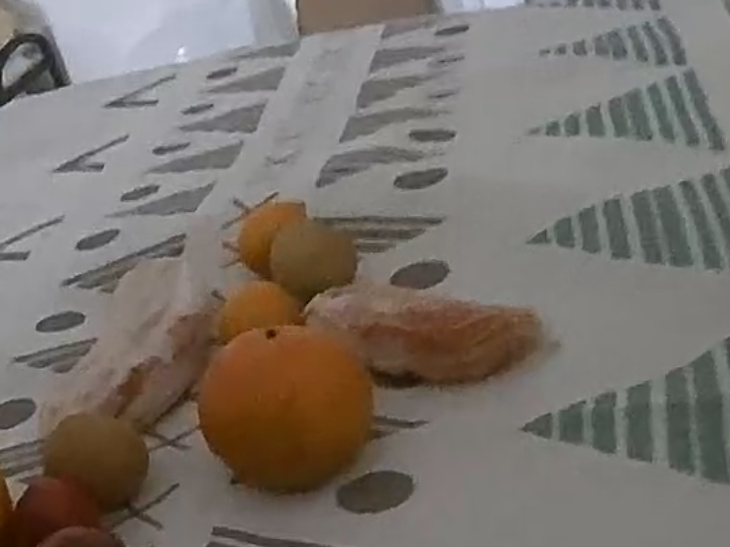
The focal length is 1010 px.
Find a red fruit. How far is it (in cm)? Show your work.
Position in the image: (54, 507)
Edges: (8, 533), (88, 493)
Size in pixels = √((88 − 8)² + (533 − 493)²) = 89 px
Real size ≈ 2.2 cm
Distance = focal length × real size ÷ size in pixels = 1010 × 2.2 ÷ 89 = 25.0 cm
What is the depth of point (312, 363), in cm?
23.7
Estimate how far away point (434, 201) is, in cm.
33.5
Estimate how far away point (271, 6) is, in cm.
169.2
